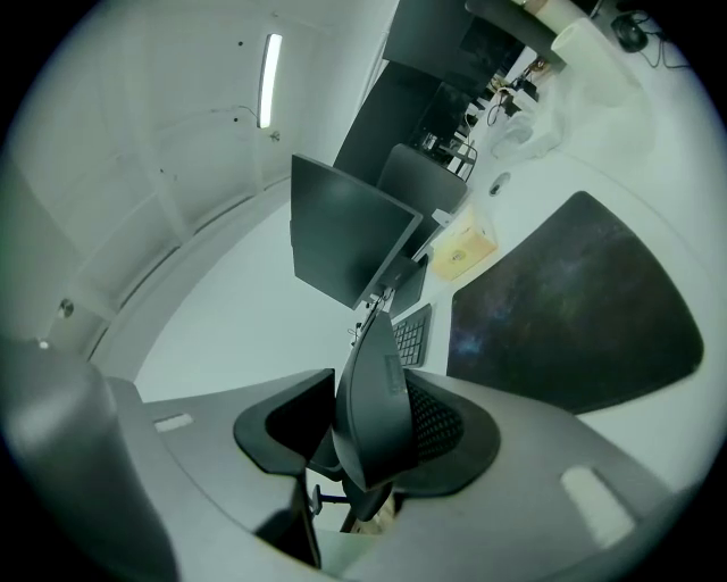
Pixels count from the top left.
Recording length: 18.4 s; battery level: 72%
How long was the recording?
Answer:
The recording was 18.4 seconds long.
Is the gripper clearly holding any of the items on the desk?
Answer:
No, none that can be seen
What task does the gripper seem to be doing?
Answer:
The gripper seems to be working at an office desk, though the exact task isn't clear from the photo.
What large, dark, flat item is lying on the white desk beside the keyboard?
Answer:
A dark mat with a starry, space-like pattern is lying on the desk next to the keyboard.
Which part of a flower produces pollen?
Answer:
The anther
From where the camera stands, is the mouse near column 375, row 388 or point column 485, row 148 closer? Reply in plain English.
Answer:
Pretty sure it's the mouse near column 375, row 388.
